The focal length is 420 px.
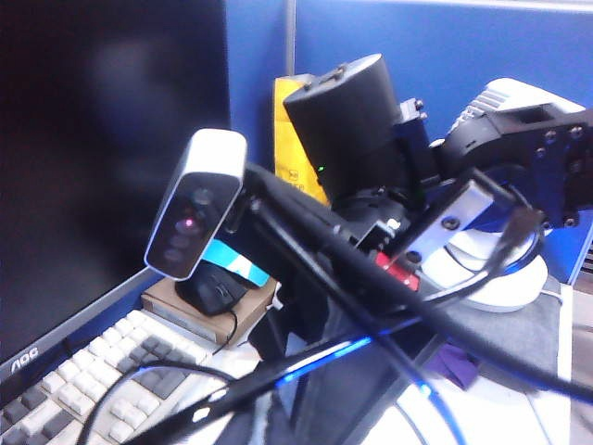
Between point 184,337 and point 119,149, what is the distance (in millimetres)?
280

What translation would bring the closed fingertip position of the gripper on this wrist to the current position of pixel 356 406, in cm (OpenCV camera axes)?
(2.7, 2.5, 5.1)

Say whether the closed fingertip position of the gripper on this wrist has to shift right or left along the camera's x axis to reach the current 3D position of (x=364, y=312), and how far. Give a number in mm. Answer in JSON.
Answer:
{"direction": "right", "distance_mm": 31}

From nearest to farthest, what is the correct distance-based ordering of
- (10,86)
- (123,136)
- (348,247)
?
(348,247) → (10,86) → (123,136)

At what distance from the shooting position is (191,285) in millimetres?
641

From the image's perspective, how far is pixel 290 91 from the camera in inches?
27.72

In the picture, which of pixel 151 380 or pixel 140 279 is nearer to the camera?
pixel 140 279

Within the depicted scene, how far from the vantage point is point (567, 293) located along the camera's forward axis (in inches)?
27.62

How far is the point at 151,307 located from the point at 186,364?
0.542 feet

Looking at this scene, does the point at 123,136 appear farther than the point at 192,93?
No

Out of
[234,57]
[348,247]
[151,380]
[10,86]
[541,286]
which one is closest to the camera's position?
[348,247]

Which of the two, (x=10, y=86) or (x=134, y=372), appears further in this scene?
(x=134, y=372)

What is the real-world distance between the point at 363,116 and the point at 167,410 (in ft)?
1.372

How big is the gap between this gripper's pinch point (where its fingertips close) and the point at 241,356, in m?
0.510

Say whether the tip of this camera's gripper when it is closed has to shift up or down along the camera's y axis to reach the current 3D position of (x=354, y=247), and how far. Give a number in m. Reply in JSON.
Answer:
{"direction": "up", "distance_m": 0.029}

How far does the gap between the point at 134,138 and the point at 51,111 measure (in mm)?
84

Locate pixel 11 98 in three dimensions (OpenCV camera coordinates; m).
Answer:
(-0.198, -0.084, 0.284)

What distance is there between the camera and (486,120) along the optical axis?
231 millimetres

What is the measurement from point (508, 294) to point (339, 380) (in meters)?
0.553

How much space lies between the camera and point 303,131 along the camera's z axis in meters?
0.232

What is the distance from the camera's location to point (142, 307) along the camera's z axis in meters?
0.666

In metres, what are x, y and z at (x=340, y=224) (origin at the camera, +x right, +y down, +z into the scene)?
(0.016, 0.000, 0.185)

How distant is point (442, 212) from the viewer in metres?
0.152

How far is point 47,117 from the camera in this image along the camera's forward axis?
31.1 centimetres

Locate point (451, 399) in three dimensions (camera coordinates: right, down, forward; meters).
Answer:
(0.188, 0.224, 0.540)

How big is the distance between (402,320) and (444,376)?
1.545ft

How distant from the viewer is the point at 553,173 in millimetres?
213
